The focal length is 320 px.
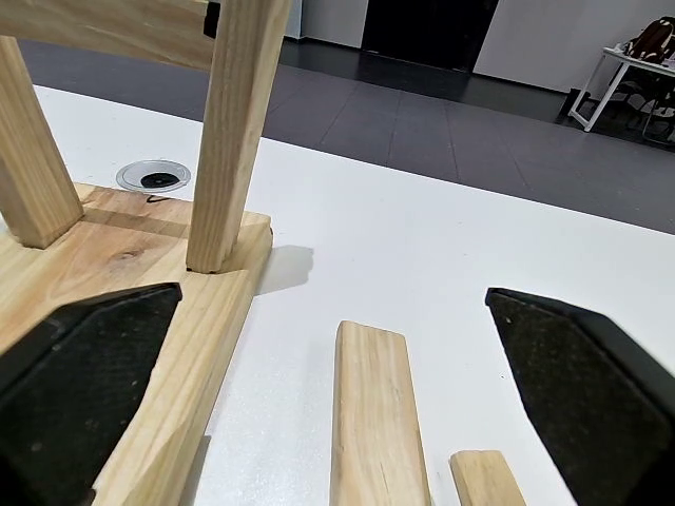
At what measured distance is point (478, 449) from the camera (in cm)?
15.7

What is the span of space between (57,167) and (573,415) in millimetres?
250

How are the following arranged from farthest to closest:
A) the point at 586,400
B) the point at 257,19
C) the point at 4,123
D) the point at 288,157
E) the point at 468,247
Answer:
the point at 288,157
the point at 468,247
the point at 4,123
the point at 257,19
the point at 586,400

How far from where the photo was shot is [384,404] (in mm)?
145

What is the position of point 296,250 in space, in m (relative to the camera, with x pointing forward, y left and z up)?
(0.245, 0.031, 0.017)

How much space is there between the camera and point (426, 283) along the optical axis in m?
0.242

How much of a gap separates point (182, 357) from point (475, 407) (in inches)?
5.93

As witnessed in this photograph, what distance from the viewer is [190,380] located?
136mm

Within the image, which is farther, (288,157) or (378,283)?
(288,157)

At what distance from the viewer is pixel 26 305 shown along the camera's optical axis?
14.9 cm

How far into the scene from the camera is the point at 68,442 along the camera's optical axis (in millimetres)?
56

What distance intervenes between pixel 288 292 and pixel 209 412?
0.087m

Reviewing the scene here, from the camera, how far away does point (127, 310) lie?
0.073m

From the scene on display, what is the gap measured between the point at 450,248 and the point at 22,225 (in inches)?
11.39

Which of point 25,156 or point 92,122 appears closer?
point 25,156

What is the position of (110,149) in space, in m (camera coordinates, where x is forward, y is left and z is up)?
(0.311, 0.220, 0.120)

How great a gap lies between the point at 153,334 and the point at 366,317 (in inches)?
5.61

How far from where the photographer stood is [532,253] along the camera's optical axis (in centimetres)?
29.4

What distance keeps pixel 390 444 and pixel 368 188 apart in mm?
255

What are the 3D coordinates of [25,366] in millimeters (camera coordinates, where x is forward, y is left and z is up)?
(50, 49, -15)

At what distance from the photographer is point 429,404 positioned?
17.1cm

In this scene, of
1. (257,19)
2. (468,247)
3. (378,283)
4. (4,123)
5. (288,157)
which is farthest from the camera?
(288,157)

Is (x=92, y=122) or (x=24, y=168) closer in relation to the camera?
(x=24, y=168)
